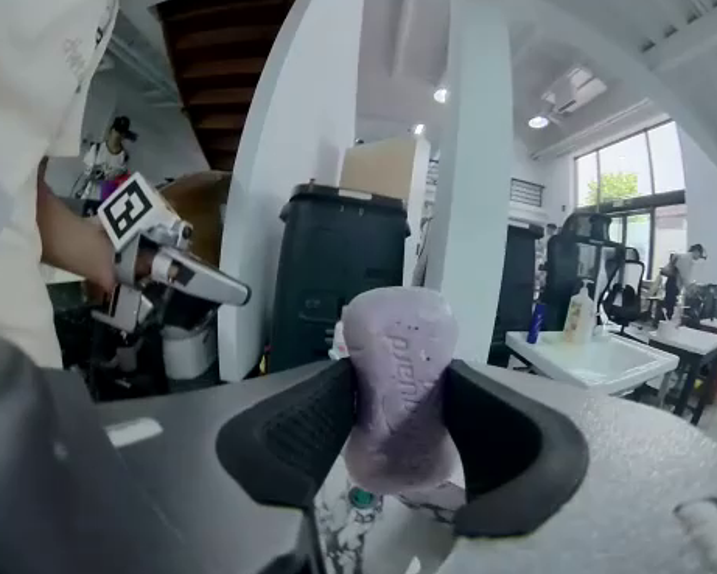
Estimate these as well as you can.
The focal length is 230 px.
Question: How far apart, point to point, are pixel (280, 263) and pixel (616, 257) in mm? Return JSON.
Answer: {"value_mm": 1749}

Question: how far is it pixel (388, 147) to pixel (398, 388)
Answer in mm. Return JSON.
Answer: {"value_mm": 2336}

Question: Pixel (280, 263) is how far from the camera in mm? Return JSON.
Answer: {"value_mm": 1015}

